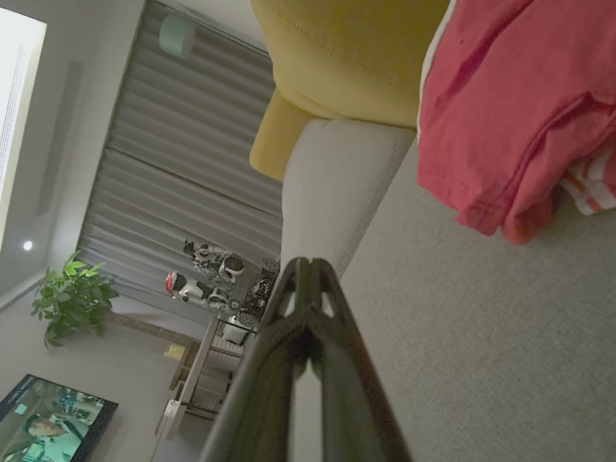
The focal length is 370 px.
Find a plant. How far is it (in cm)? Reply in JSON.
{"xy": [74, 299], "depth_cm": 326.5}
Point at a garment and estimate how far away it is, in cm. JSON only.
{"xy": [562, 81], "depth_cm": 15.0}
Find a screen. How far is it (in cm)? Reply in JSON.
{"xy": [26, 428], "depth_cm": 236.8}
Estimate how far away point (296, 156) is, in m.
2.31
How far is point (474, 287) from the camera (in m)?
0.23
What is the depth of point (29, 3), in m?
2.38
